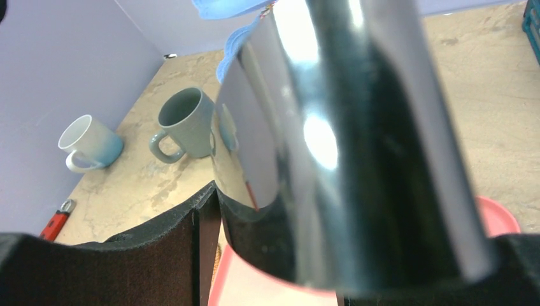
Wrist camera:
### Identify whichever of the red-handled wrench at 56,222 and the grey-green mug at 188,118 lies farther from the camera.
red-handled wrench

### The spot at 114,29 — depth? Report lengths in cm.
71.5

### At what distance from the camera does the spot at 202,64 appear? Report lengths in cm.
68.3

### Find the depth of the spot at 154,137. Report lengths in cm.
45.1

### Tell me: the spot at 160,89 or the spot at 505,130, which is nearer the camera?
spot at 505,130

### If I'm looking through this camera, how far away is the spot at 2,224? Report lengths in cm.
54.9

